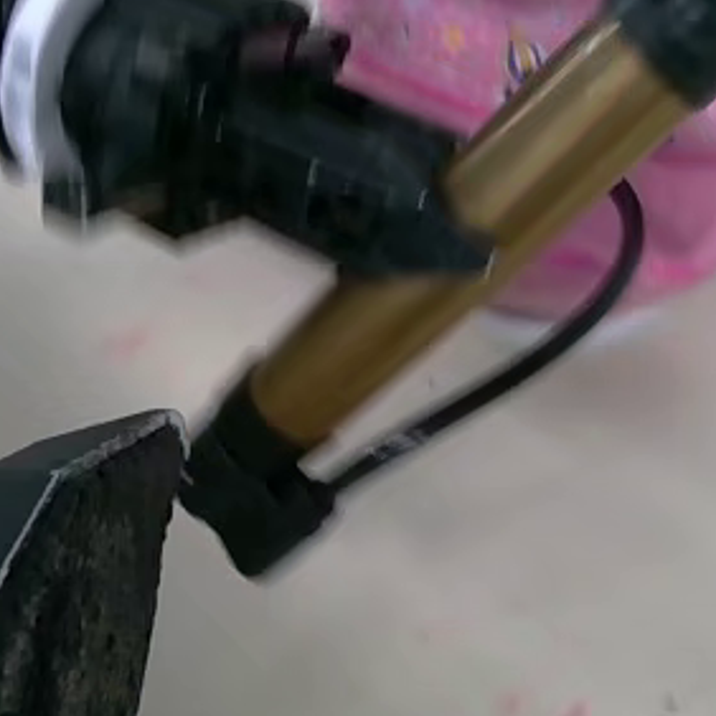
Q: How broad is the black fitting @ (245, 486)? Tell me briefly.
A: Best guess: 4.1 cm.
